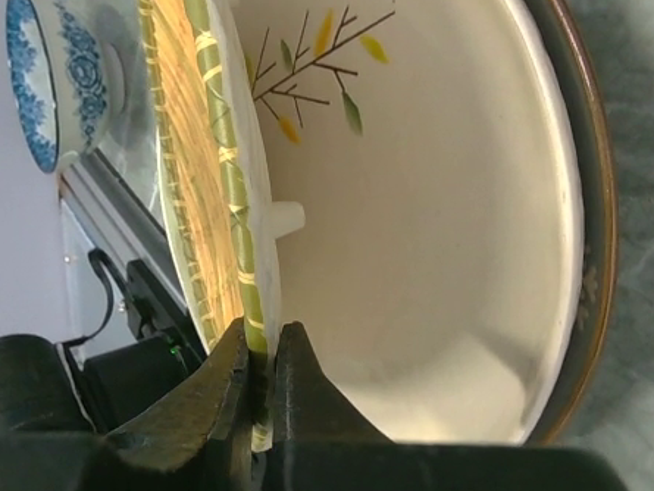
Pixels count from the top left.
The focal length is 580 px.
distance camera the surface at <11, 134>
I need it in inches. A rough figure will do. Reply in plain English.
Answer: The surface at <11, 134> lies at roughly 20 inches from the camera.
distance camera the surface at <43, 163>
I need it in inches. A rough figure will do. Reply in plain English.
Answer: The surface at <43, 163> lies at roughly 16 inches from the camera.
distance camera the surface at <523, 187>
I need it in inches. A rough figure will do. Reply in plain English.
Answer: The surface at <523, 187> lies at roughly 5 inches from the camera.
